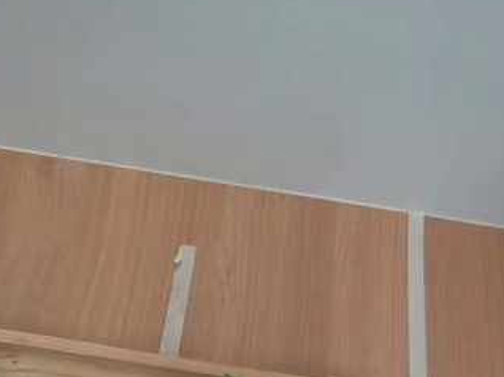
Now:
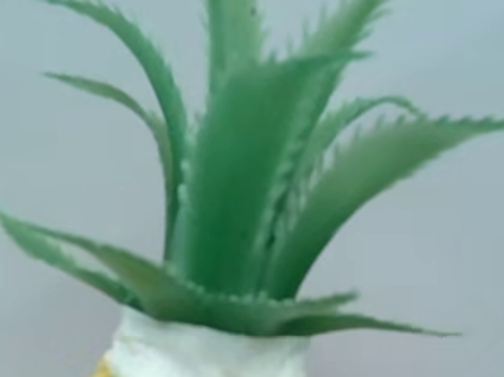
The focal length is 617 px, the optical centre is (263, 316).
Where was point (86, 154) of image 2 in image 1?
out of view
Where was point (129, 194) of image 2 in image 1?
out of view
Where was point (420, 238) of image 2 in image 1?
out of view
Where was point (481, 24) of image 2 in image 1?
out of view
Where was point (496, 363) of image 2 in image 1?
[448, 21]
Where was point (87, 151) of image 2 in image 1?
out of view
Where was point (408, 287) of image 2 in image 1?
out of view
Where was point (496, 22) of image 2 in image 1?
out of view
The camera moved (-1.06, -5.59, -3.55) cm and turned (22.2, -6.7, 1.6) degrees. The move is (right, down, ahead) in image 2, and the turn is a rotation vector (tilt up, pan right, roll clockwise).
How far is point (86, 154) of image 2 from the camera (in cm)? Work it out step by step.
In image 1: out of view, so can't triangulate
Estimated depth ≈ 30.6 cm
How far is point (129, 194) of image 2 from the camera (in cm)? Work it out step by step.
In image 1: out of view, so can't triangulate
Estimated depth ≈ 32.0 cm
